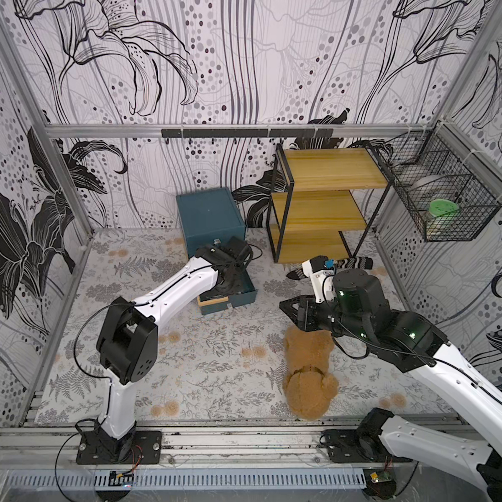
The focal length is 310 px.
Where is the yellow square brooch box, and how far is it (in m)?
(203, 300), 0.897 m
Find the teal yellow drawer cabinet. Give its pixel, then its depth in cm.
(205, 220), 95.7 cm
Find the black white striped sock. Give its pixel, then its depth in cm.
(362, 262), 110.3 cm
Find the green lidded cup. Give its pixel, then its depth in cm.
(438, 207), 80.9 cm
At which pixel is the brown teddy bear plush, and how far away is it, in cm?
(309, 386), 75.6 cm
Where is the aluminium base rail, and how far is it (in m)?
(16, 445), 0.772 m
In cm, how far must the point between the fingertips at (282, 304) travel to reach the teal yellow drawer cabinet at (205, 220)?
39.6
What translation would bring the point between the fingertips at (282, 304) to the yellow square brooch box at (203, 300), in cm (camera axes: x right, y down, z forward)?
-18.5, 1.9, 21.3
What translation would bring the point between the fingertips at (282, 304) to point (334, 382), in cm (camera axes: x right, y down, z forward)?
13.9, 20.0, 6.0
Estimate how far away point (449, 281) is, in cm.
90.3
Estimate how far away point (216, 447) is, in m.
0.765
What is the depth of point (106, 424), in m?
0.627
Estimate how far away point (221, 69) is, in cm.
82.8
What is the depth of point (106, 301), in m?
1.031
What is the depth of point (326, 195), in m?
1.114
